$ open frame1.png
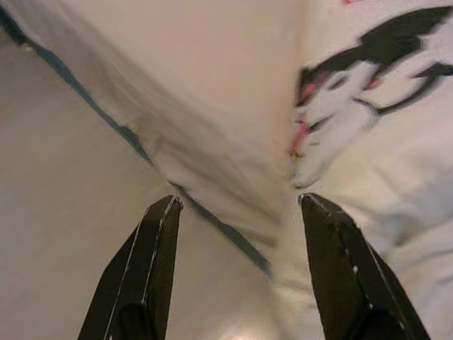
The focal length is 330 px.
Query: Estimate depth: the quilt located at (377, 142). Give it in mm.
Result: 178
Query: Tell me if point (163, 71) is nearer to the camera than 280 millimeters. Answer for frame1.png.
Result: nope
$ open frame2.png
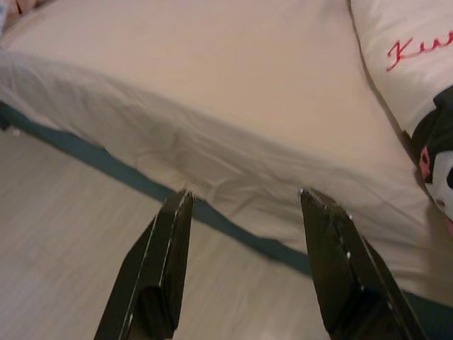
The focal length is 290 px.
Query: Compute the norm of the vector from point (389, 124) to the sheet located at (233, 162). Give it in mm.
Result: 221
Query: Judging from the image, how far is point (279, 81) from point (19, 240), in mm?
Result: 940
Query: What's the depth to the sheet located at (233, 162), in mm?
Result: 459
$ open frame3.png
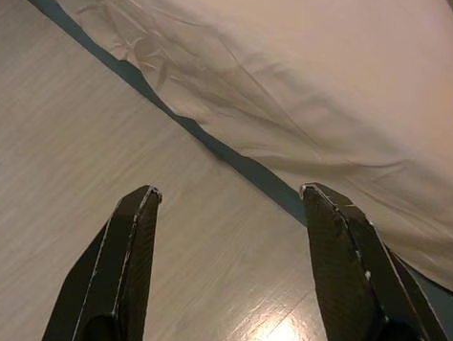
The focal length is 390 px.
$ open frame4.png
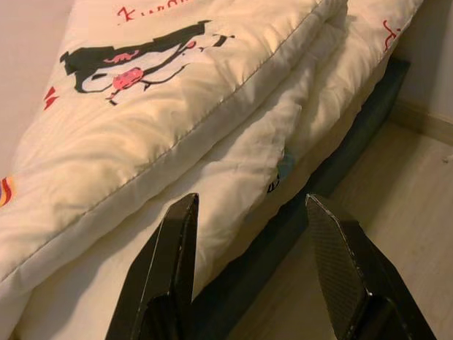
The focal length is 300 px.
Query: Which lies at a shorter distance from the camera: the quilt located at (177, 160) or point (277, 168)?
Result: quilt located at (177, 160)
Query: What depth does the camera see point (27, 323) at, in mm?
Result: 181
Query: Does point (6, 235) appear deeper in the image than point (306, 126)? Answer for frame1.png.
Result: yep
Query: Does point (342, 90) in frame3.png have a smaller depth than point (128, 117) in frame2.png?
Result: yep
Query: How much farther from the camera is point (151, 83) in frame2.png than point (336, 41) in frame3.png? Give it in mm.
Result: 138
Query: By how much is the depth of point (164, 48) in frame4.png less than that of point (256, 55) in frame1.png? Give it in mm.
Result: 70
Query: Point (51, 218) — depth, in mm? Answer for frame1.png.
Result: 873
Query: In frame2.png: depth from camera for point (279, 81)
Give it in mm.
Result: 452
